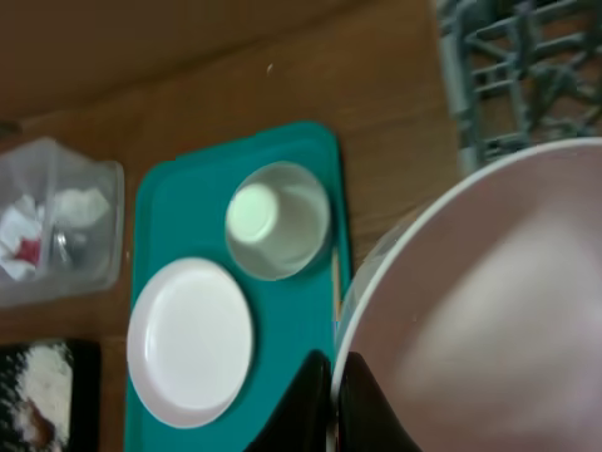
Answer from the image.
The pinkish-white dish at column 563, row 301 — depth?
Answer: About 11.1 cm.
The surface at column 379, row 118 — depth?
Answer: About 43.1 cm.
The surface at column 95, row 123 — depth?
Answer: About 67.6 cm.
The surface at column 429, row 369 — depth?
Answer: About 11.6 cm.
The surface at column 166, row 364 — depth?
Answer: About 50.3 cm.
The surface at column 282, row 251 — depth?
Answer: About 38.9 cm.
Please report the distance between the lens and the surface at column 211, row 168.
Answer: Around 53.3 cm.
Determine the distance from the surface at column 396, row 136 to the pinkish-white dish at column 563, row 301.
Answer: Just about 32.9 cm.
